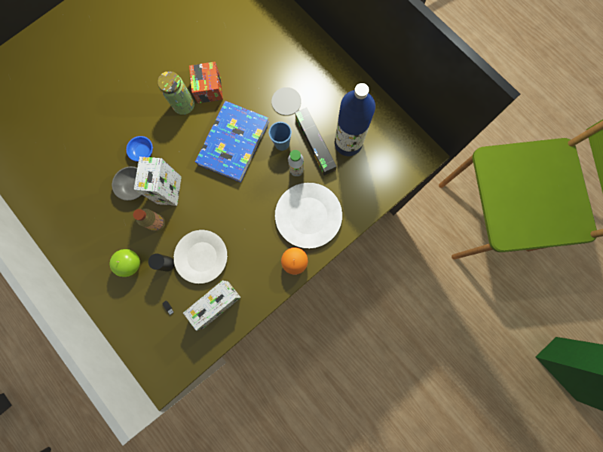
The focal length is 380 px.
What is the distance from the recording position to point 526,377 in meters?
1.839

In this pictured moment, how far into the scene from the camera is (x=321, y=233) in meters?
1.128

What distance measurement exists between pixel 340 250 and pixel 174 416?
4.342 feet

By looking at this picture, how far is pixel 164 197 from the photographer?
3.504 ft

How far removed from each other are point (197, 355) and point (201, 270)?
0.240 m

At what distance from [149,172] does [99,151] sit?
0.311 meters

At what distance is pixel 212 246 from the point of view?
1.133 m

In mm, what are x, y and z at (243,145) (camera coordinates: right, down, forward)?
(-178, -246, 1163)

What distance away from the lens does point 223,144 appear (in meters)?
1.165

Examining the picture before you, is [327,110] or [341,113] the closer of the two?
[341,113]

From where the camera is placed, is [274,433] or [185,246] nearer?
[185,246]

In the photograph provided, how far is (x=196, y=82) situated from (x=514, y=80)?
1.819 metres

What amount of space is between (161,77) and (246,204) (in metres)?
0.431

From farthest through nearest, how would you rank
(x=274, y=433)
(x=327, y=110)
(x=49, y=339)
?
(x=274, y=433) > (x=327, y=110) > (x=49, y=339)

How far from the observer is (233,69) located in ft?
4.071

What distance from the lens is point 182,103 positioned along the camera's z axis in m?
1.149

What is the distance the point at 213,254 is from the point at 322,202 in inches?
14.07

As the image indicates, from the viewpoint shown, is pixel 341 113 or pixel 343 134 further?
pixel 343 134

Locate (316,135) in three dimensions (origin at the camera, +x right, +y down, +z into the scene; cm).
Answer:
(4.7, -27.4, 115.6)

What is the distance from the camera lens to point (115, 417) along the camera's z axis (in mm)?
884

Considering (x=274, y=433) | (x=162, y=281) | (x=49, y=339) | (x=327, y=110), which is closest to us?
(x=49, y=339)

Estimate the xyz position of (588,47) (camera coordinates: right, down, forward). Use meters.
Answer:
(1.610, -1.005, 2.148)

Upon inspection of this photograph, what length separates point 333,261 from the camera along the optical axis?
1961mm
